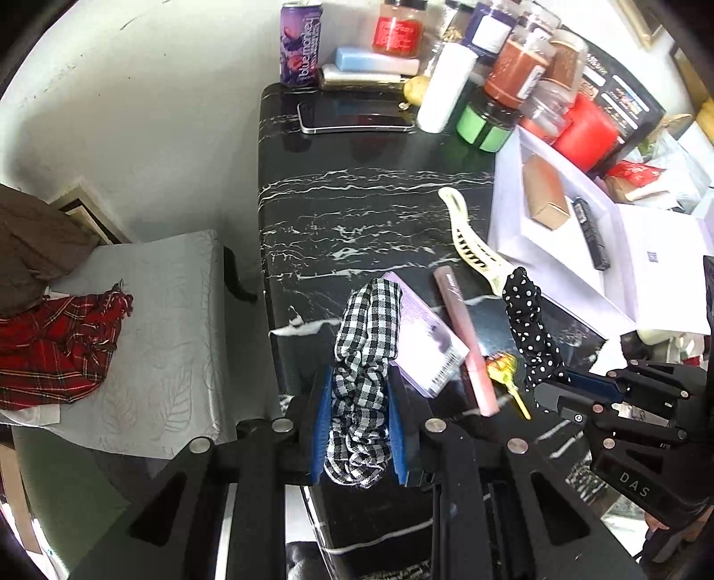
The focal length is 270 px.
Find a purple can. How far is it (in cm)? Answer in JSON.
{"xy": [293, 73], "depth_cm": 28.2}
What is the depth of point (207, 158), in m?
0.427
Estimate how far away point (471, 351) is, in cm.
20.5
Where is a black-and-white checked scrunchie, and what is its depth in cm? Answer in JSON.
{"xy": [358, 456], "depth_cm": 9.8}
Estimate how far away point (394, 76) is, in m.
0.301
